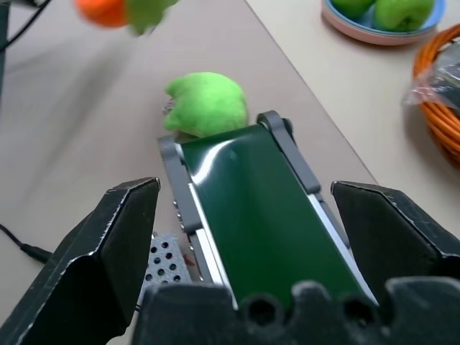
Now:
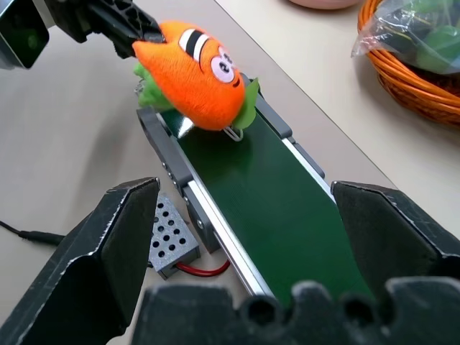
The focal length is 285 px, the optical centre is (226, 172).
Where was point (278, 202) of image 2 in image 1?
[291, 270]
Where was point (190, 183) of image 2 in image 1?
[197, 231]
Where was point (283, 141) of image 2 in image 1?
[309, 196]
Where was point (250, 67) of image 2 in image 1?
[288, 100]
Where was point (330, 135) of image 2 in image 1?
hidden
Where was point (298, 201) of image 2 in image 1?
[315, 273]
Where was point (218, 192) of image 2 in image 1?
[226, 247]
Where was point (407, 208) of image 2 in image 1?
on the gripper
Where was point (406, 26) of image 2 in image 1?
out of view
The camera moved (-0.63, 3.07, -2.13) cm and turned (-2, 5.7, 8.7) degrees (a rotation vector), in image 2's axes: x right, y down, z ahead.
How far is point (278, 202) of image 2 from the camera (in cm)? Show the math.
In image 1: (291, 270)
Lens distortion: small
With the camera's turn undone = (291, 270) rotated by (2, -5.7, -8.7) degrees = (274, 249)
Disparity in y = 249 - 202 = 47 px
Pixels from centre = 249 - 172 = 77 px
Depth = (focal length * move down - pixels from centre * move ahead) / disparity = (285 * 3.07 - 77 * (-2.13)) / 47 = (874.95 - (-164.01)) / 47 = 1038.96 / 47 = 22.1 cm
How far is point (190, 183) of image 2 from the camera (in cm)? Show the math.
In image 1: (197, 231)
Lens distortion: small
With the camera's turn undone = (197, 231) rotated by (2, -5.7, -8.7) degrees = (177, 227)
Disparity in y = 227 - 183 = 44 px
Pixels from centre = 227 - 172 = 55 px
Depth = (focal length * move down - pixels from centre * move ahead) / disparity = (285 * 3.07 - 55 * (-2.13)) / 44 = (874.95 - (-117.15)) / 44 = 992.1 / 44 = 22.5 cm
